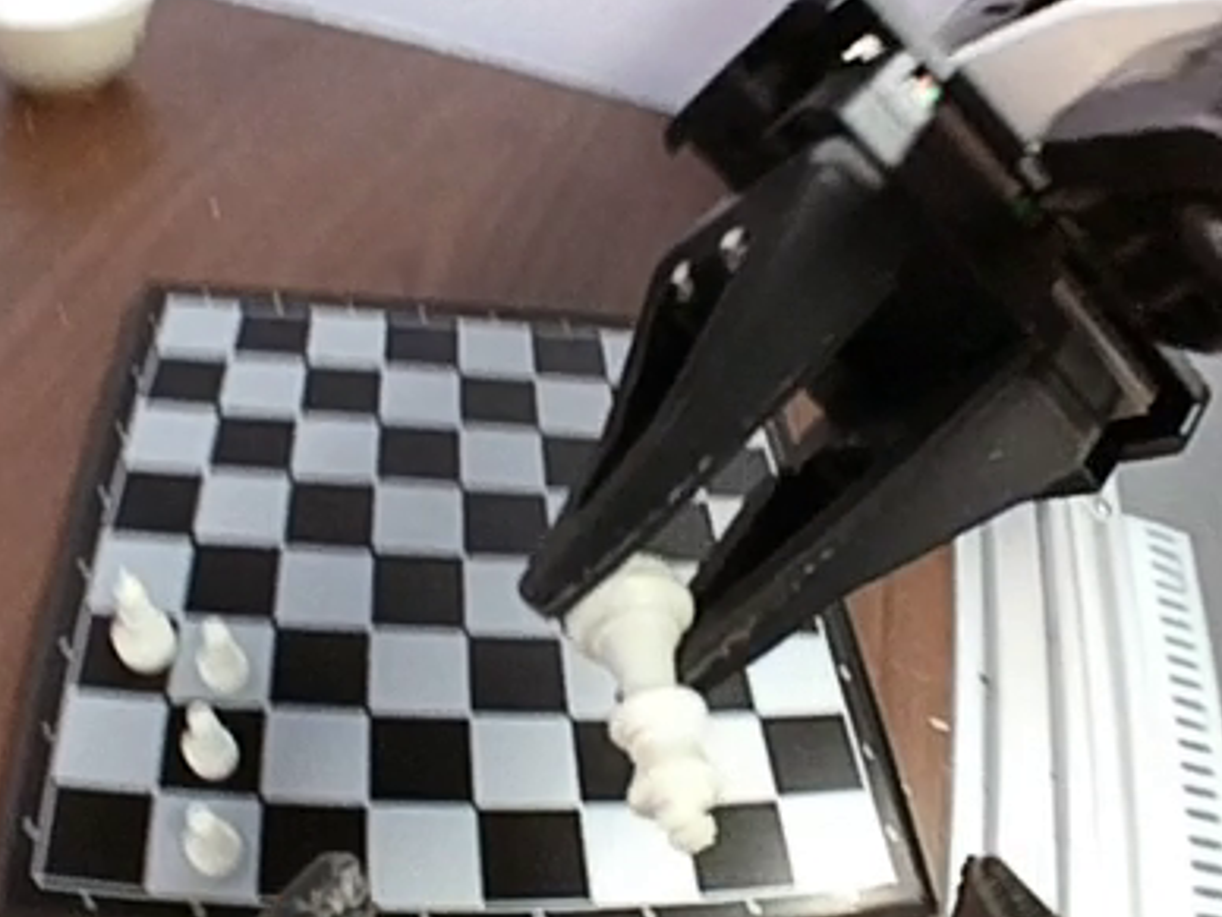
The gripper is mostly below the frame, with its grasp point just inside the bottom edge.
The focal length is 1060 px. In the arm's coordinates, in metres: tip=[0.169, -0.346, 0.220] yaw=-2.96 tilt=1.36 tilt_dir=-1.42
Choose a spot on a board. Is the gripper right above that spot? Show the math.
Board: at (319, 474)
Where the gripper would land: below the image
Offset right in the image ≈ -0.098 m
Offset up in the image ≈ 0.230 m
Image right, in the arm's axes = (cos(yaw), sin(yaw)) = (cos(-2.96), sin(-2.96)) = (-0.984, -0.181)
Image up, in the arm's axes = (-sin(yaw), cos(yaw)) = (0.181, -0.984)
Move = offset right × image right + offset up × image up = -0.098 × (-0.984, -0.181) + 0.230 × (0.181, -0.984) = (0.138, -0.209) m
Target = tip + move = (0.169, -0.346) + (0.138, -0.209) = (0.307, -0.555) m
Distance to move = √(0.138² + (-0.209)²) = 0.250 m
Lined up (within 0.02 m)? 0.250 ≥ 0.02, so no
